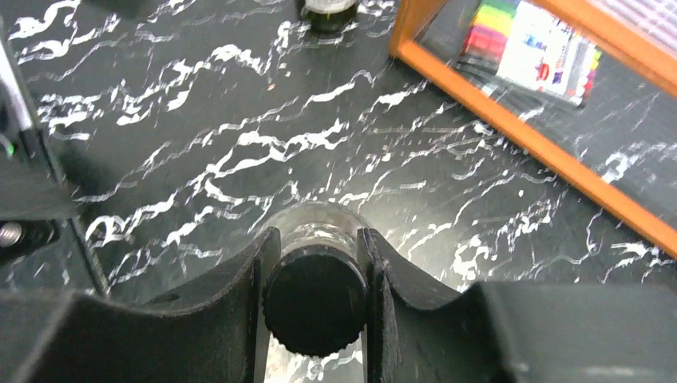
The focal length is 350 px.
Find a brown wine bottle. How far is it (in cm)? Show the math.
Position in the image: (332, 23)
Opposite edges: (302, 16), (354, 16)
Span in pixels = 354 - 302 = 52 px
Physical span ~ 5.8 cm
Distance = focal length * physical span / span in pixels = 350 * 5.8 / 52 = 39.0 cm
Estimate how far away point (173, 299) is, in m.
0.071
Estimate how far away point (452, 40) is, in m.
0.385
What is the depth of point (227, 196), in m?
0.350
